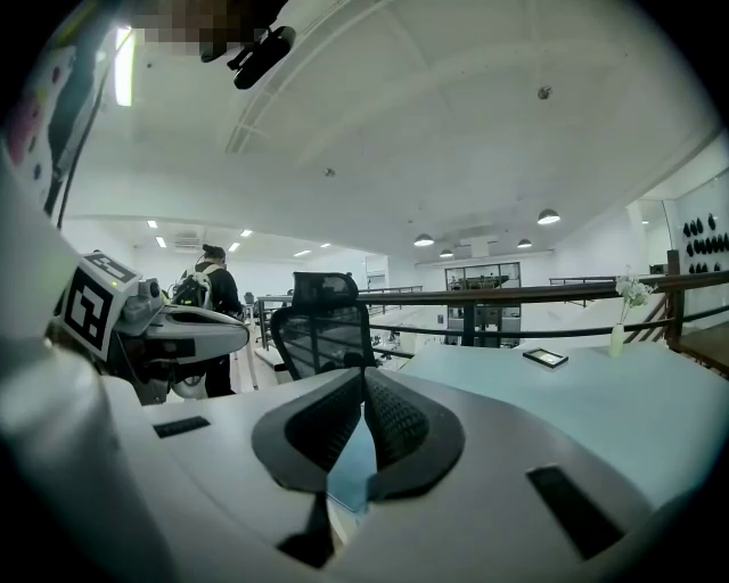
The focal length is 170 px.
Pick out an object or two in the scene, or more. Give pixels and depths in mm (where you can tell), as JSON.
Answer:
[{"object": "person", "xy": [213, 286]}, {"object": "railing", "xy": [513, 300], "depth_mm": 678}]

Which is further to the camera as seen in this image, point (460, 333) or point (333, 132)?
point (333, 132)

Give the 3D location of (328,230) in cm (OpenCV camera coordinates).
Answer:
(-81.8, -124.3, 373.9)

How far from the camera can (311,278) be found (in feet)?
2.403

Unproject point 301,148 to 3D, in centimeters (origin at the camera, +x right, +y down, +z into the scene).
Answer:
(-107.1, -230.8, 236.2)

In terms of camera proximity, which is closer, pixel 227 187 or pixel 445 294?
pixel 445 294

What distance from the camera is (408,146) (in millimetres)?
2520

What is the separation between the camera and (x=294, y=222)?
311.6 cm

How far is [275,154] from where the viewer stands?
7.768ft

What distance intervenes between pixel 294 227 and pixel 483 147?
3.863m

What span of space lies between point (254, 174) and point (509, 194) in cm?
542.1

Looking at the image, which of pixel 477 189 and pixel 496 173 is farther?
pixel 477 189

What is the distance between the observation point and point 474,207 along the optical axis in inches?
157.27

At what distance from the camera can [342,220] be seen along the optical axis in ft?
12.513

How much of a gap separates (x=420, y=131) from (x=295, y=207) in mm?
2602

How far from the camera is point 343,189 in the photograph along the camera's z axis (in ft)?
10.864

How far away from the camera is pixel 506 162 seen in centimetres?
236.9

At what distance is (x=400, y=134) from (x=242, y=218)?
2.955 m
